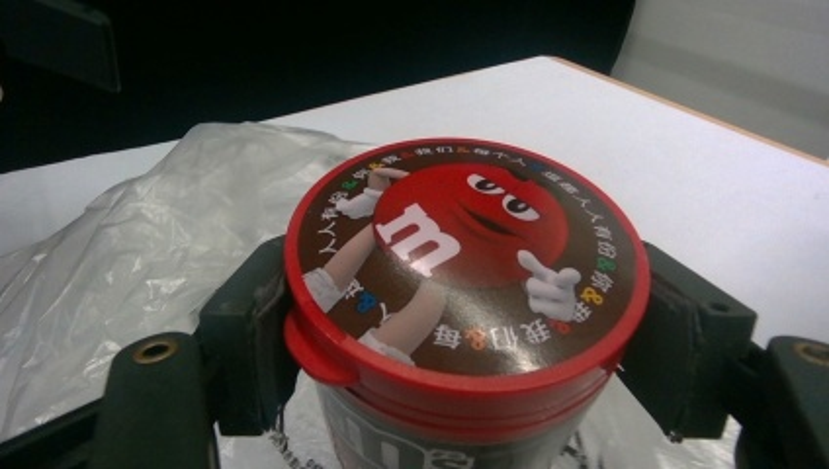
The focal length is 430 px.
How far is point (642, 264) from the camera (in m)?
0.064
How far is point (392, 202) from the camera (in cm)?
7.0
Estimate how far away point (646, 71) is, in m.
1.539
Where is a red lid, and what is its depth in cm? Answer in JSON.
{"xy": [464, 255], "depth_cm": 6.1}
